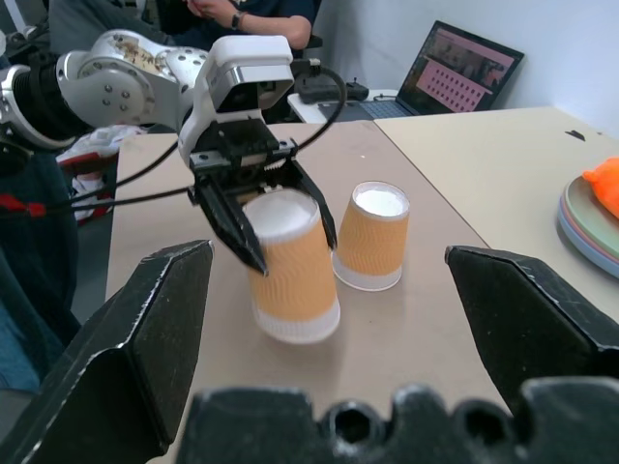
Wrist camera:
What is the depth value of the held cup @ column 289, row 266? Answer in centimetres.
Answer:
Close to 25.7 centimetres.
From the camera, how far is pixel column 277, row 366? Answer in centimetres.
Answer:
Depth: 29.5 centimetres.
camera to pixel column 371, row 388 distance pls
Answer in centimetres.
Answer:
Maybe 29.1 centimetres.
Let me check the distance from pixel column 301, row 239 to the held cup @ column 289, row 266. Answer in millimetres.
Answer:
approx 21 millimetres
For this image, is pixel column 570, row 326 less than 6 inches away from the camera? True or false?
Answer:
True.
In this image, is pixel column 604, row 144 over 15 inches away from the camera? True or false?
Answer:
True.
